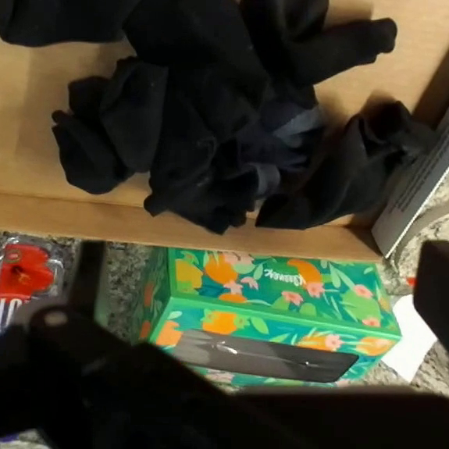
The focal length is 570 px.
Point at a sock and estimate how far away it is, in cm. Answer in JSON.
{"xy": [307, 52], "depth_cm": 36.3}
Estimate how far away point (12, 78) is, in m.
0.422
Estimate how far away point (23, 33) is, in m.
0.384
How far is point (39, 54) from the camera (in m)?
0.408
